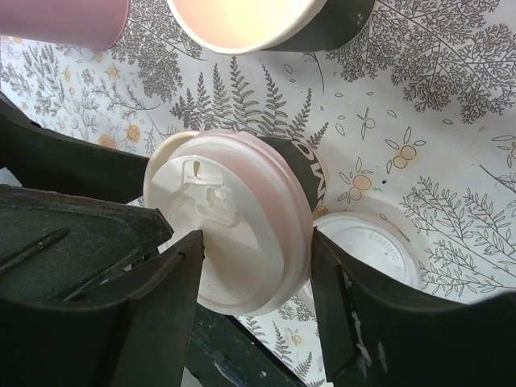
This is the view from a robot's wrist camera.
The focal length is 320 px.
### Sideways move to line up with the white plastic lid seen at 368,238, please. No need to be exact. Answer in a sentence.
The side offset from the fingertips to the white plastic lid seen at 368,238 works out to 8 cm to the right.

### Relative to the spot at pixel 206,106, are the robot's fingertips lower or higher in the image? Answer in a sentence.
The robot's fingertips are lower in the image.

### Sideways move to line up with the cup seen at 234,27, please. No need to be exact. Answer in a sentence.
The side offset from the fingertips to the cup seen at 234,27 works out to 1 cm to the left.

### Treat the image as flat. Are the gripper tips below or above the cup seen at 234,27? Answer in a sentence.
The gripper tips appear below the cup seen at 234,27 in the image.

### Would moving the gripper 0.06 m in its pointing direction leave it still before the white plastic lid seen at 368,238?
Nope.

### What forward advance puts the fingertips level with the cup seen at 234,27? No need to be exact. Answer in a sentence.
The gripper's remaining advance to be level with the cup seen at 234,27 is 9 cm.

